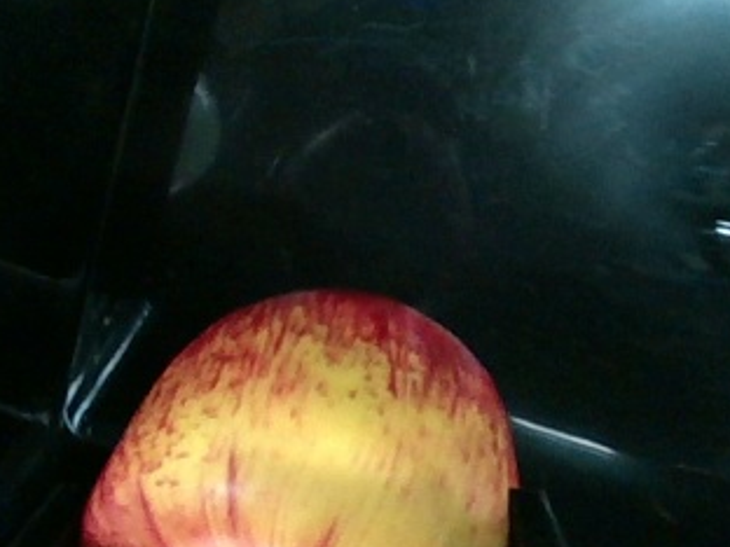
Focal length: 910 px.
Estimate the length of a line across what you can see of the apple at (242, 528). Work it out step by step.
Real size ≈ 6.4 cm
Edges: (83, 528), (508, 528)
Size in pixels = 508 - 83 = 425 px
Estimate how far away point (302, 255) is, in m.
0.231
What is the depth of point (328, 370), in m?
0.139
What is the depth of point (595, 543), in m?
0.250
